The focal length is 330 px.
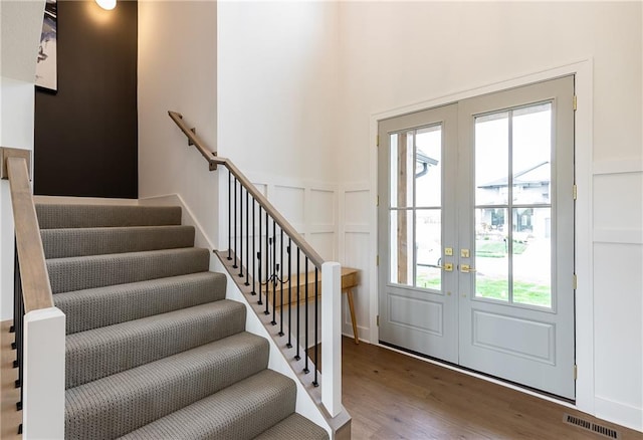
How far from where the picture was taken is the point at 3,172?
1.56 meters

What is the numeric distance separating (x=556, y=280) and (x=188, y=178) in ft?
9.96

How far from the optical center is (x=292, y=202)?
3.24 meters

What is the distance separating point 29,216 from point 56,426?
30.6 inches

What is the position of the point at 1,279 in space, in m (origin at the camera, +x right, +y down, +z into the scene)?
(-1.58, 0.30, 1.62)

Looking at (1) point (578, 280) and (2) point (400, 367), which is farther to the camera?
(2) point (400, 367)

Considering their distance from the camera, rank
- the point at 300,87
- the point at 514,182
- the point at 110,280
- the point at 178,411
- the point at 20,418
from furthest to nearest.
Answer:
1. the point at 300,87
2. the point at 514,182
3. the point at 110,280
4. the point at 178,411
5. the point at 20,418

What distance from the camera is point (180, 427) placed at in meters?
1.50

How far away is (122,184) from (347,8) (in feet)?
10.2

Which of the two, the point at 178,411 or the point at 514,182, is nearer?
the point at 178,411

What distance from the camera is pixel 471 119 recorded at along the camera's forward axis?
110 inches

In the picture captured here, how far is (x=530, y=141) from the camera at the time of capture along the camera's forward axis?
2.52 metres

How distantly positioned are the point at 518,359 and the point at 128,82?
4.41 meters

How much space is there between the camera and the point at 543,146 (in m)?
2.47

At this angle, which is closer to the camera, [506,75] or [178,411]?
[178,411]

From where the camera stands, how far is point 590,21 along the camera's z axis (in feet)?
7.47

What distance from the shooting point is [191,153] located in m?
2.83

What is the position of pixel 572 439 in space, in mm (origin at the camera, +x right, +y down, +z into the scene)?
(1516, 1328, 1979)

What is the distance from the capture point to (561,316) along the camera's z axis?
2.38 m

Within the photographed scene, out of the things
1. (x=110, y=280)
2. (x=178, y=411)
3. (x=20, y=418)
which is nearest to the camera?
(x=20, y=418)

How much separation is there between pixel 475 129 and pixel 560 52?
2.41 ft

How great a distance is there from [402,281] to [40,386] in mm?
2764

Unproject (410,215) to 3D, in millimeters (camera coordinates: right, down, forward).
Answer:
(859, -44, 3160)
